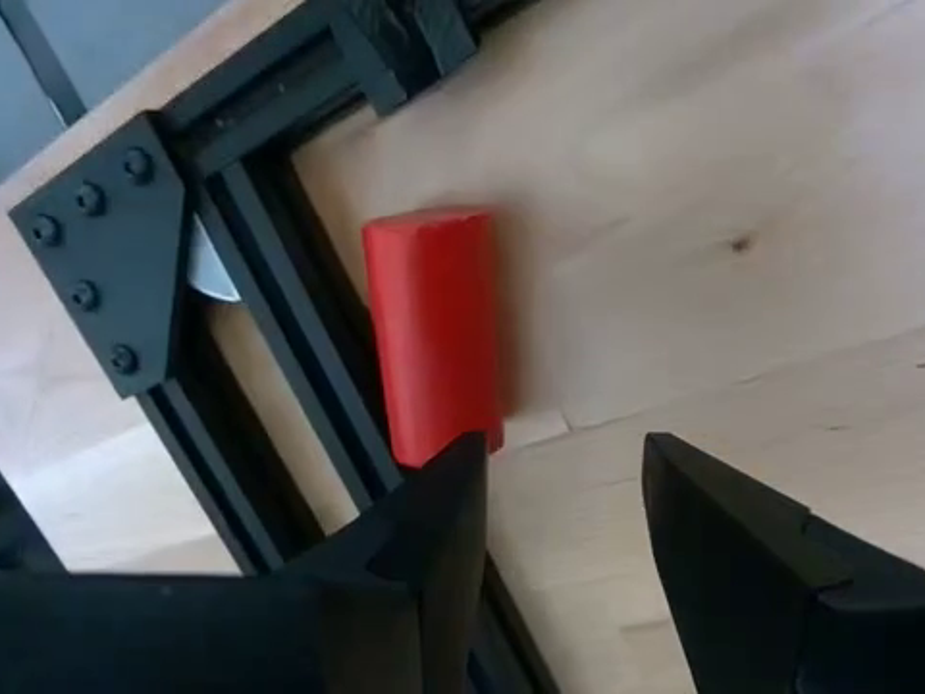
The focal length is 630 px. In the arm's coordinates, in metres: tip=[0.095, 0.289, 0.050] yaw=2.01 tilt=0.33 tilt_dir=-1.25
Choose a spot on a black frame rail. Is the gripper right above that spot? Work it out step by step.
Black frame rail: pixel (263, 290)
Where the gripper would land: (600, 364)
Gap right in the picture ≈ -0.084 m
Gap up in the picture ≈ 0.019 m
Picture right, in the arm's axes = (cos(yaw), sin(yaw)) = (cos(2.01), sin(2.01)) = (-0.425, 0.905)
Picture up, in the arm's axes = (-sin(yaw), cos(yaw)) = (-0.905, -0.425)
Move = gap right · picture right + gap up · picture up = -0.084 · (-0.425, 0.905) + 0.019 · (-0.905, -0.425) = (0.019, -0.084) m
New position = tip + move = (0.095, 0.289) + (0.019, -0.084) = (0.114, 0.205) m
Distance to move = √(0.019² + (-0.084)²) = 0.086 m
Lined up (within 0.02 m)? 0.086 ≥ 0.02, so no
